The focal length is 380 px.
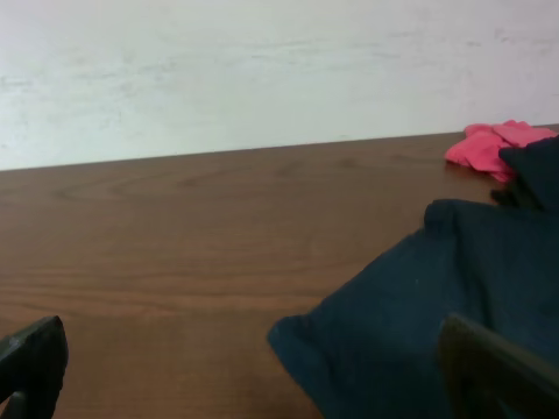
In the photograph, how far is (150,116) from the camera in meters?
0.576

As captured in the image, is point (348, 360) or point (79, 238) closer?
point (348, 360)

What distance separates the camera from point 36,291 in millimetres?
353

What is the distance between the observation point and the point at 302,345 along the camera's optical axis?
0.915 ft

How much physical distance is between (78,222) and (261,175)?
24.7 cm

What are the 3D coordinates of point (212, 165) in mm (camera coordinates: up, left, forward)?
(66, 102, 568)

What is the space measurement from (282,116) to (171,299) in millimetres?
346

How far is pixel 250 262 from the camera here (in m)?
0.373

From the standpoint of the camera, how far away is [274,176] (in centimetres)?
52.4

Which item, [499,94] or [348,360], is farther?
[499,94]

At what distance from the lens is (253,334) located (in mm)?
300

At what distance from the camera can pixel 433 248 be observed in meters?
0.351

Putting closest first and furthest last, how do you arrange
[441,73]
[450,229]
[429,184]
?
[450,229]
[429,184]
[441,73]

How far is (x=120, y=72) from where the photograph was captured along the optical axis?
0.541 meters

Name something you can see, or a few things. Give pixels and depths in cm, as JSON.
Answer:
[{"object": "pink cloth", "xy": [485, 144], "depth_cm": 50.2}]

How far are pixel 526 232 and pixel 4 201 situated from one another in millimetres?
646

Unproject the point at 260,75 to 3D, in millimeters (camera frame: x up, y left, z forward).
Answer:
(196, 29, 548)

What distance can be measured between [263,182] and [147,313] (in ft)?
0.813
